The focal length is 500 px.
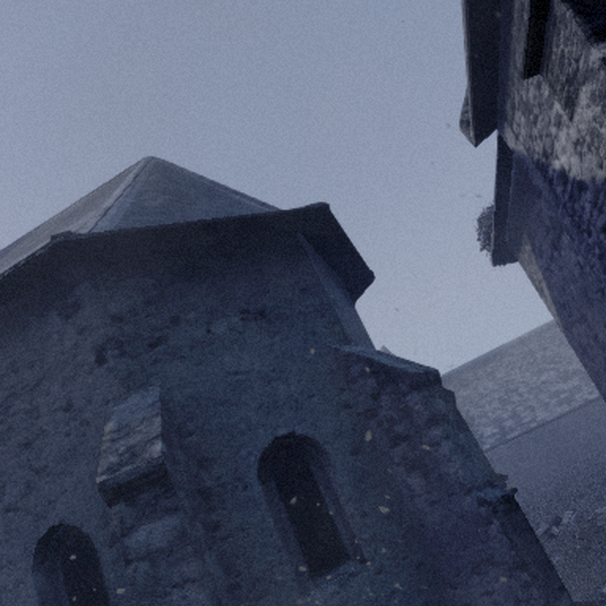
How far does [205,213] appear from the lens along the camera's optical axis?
8747 mm

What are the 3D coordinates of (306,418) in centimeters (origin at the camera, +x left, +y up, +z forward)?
(-7, -166, 697)

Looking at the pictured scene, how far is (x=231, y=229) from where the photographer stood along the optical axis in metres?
7.97

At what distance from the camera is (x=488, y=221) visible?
505 inches

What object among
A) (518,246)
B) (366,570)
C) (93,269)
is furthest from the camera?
(518,246)

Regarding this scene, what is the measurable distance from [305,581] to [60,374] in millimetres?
4162

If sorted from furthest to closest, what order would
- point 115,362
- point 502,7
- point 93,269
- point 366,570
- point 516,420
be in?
point 516,420, point 93,269, point 115,362, point 366,570, point 502,7

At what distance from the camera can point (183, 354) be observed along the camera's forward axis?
699 cm

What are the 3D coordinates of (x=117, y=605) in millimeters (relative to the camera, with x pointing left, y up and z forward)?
(2134, -3517, 5713)

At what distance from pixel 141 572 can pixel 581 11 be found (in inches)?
212

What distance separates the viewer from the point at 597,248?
6.09m

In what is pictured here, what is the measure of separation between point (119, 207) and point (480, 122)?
5.89m

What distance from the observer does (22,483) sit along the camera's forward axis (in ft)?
21.8

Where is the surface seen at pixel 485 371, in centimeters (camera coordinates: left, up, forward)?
(-1310, -503, 3493)

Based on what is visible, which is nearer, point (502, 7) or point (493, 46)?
point (502, 7)

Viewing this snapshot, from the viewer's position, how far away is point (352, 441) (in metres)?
6.98

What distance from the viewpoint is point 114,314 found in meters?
7.02

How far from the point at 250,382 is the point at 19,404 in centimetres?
307

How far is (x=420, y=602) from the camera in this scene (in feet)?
19.9

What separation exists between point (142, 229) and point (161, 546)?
406cm

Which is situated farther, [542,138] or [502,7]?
[542,138]

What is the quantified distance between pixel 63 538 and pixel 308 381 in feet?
12.3

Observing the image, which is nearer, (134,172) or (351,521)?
(351,521)
